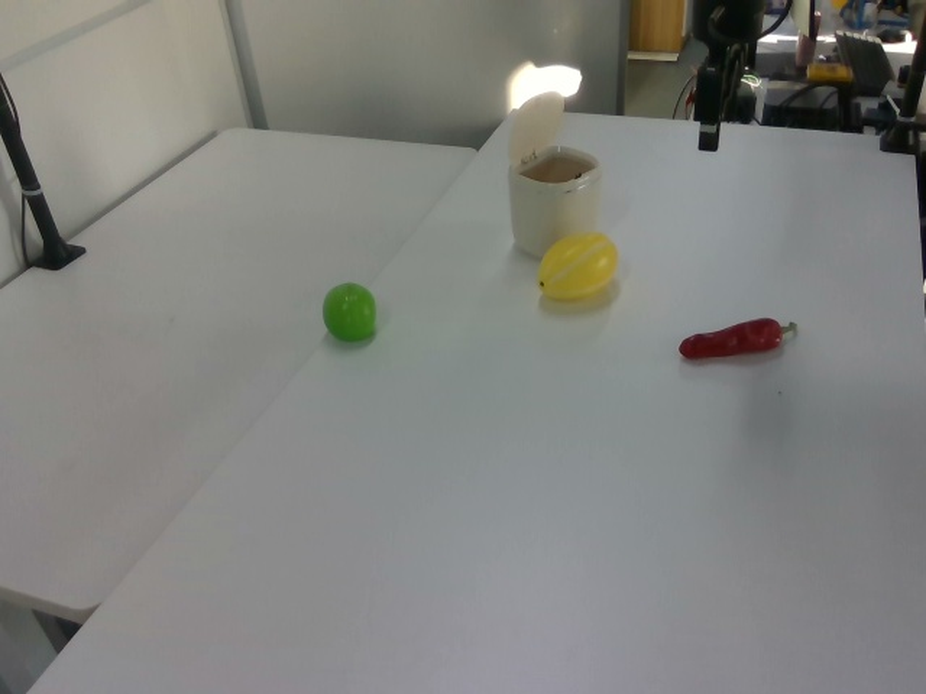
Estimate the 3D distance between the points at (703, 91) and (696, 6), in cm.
9.0
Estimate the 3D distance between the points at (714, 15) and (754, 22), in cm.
4.4
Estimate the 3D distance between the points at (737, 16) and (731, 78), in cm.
6.9
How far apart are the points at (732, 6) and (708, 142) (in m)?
0.148
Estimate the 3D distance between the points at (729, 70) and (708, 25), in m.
0.059
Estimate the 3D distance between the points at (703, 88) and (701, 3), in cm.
8.7
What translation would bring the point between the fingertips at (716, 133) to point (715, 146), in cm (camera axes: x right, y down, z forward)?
-1.3, 2.4, -3.8
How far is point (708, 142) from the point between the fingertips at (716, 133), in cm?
5.2
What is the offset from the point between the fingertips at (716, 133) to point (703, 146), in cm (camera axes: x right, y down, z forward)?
-2.6, 2.4, -3.9
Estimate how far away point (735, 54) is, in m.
0.976
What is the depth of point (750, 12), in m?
0.914
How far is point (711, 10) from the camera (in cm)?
92.0
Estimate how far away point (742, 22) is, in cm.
91.8
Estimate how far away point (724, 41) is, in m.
0.932
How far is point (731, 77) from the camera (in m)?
0.962
